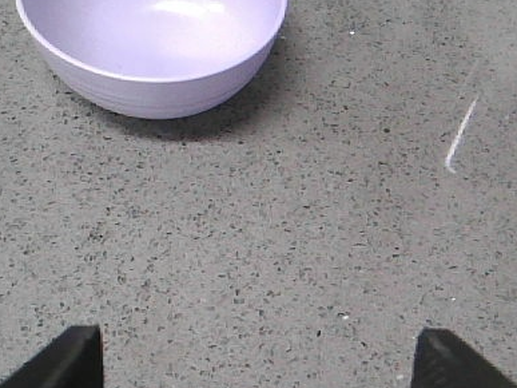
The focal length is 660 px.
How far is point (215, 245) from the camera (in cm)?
32.0
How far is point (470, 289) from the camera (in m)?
0.32
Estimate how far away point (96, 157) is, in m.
0.34
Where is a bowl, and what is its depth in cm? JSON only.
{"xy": [152, 11], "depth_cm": 38.7}
